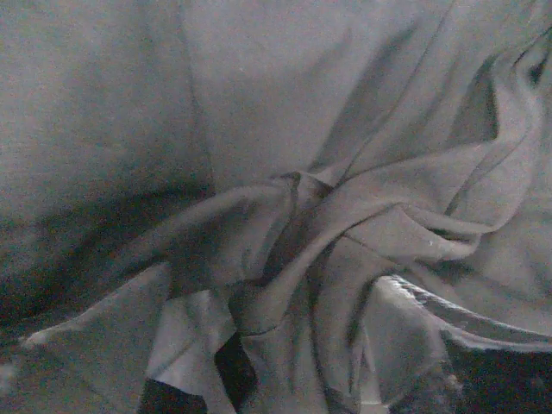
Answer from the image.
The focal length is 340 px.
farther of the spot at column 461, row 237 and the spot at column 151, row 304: spot at column 461, row 237
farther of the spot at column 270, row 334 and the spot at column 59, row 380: spot at column 270, row 334
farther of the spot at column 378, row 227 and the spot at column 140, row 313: spot at column 378, row 227
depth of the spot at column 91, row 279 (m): 0.109
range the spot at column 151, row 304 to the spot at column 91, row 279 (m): 0.024
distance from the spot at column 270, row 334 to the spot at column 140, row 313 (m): 0.049
